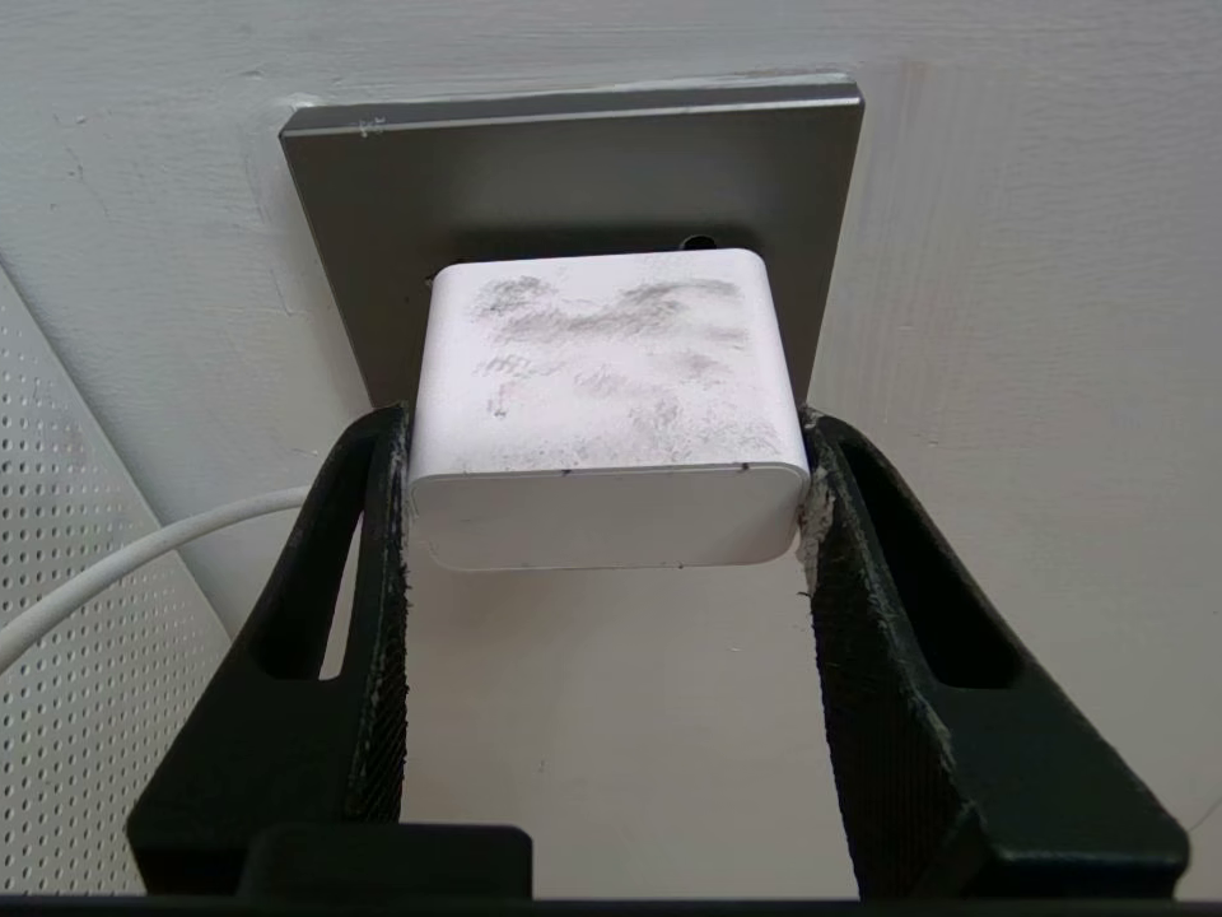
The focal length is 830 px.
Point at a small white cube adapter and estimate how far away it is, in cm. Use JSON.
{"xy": [606, 409], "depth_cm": 12.0}
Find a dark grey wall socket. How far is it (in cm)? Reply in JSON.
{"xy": [568, 167], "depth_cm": 12.7}
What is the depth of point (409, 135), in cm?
12.5
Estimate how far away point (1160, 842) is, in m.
0.070
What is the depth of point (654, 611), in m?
0.236
